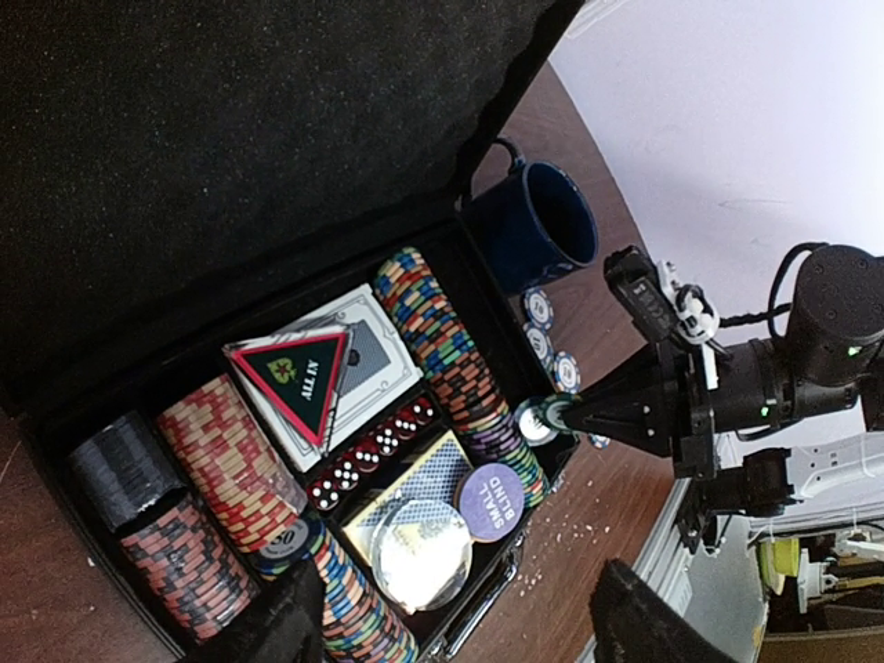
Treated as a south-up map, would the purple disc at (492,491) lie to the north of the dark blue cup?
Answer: yes
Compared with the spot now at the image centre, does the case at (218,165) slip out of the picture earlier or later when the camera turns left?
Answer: later
